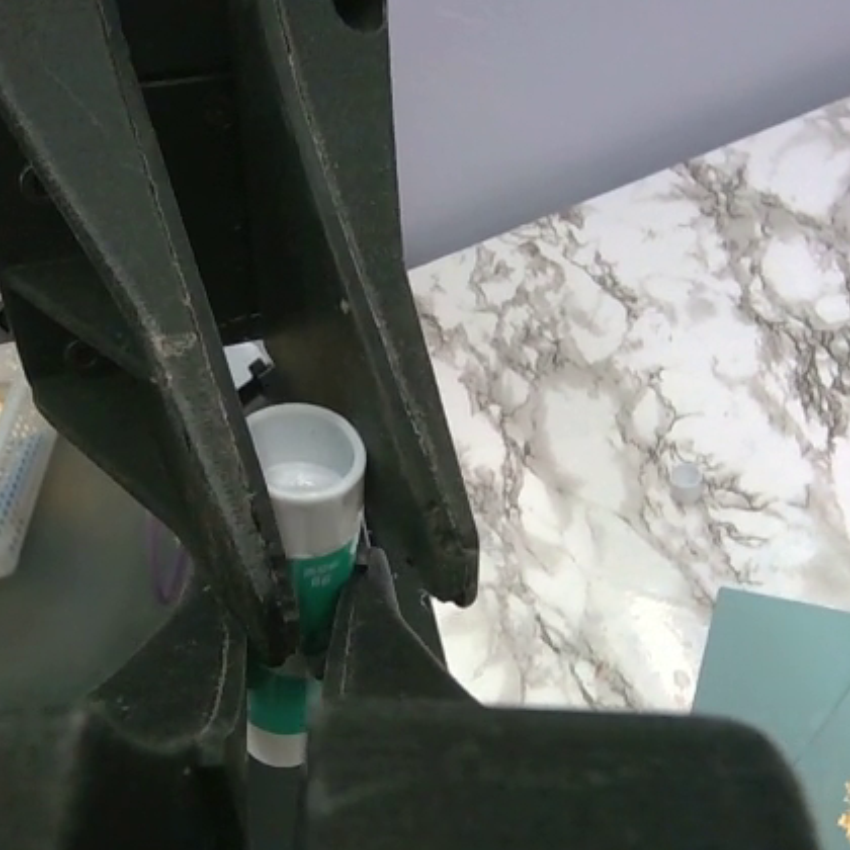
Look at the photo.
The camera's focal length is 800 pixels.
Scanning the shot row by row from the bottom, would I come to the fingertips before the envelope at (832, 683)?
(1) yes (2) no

2

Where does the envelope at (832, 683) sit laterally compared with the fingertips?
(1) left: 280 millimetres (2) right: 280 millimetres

2

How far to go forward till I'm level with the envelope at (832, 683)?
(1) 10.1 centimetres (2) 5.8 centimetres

1

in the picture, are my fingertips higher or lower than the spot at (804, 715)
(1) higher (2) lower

1

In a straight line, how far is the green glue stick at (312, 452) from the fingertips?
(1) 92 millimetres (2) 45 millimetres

2

